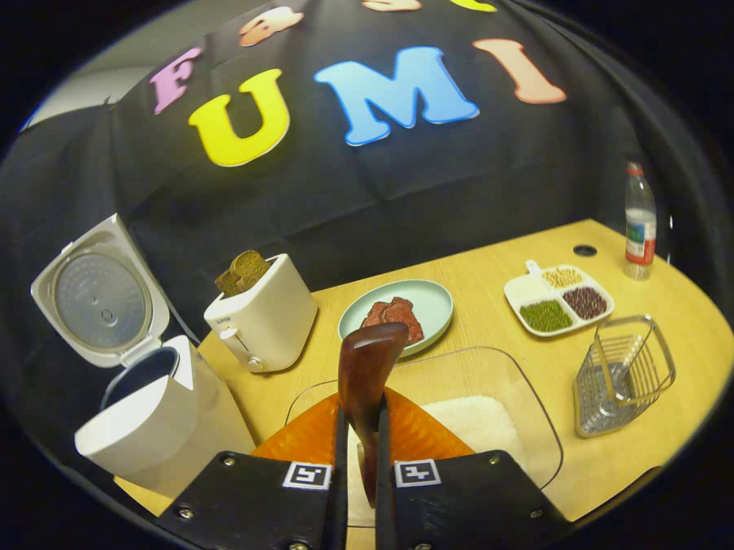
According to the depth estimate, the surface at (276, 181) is sixty-two centimetres from the camera.
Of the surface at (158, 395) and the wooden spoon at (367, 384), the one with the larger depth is the surface at (158, 395).
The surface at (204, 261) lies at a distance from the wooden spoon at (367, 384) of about eighty-five centimetres.
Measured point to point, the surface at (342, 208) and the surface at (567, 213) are sixty-two centimetres apart.
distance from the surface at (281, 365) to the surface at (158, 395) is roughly twenty-eight centimetres
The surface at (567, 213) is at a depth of fifty-five centimetres.
